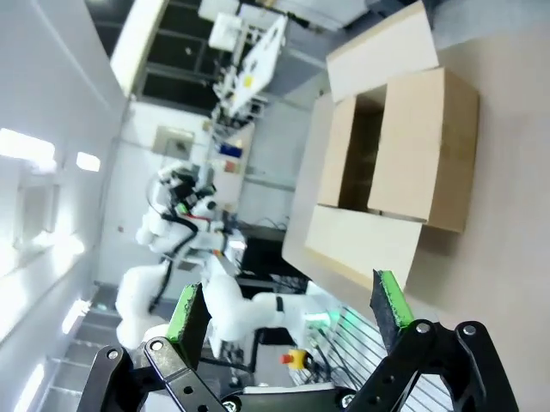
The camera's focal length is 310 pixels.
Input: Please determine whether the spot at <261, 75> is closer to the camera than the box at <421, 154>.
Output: no
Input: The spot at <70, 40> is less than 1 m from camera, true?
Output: no
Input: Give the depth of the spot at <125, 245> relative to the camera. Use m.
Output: About 5.628 m.
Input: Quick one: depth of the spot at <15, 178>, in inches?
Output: Approximately 79.5 in.
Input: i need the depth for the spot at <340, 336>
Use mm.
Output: Around 913 mm.
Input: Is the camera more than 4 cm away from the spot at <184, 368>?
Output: yes
